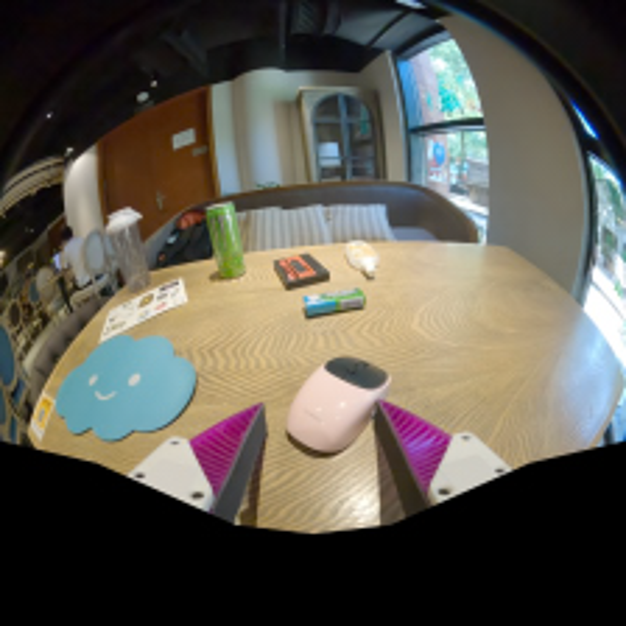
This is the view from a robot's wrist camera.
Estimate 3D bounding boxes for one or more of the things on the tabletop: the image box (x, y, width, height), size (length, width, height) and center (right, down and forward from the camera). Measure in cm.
- pink computer mouse: [288, 358, 103, 95], [8.0, 5.1, 4.2], [2.1, 7.6, 18.5] cm

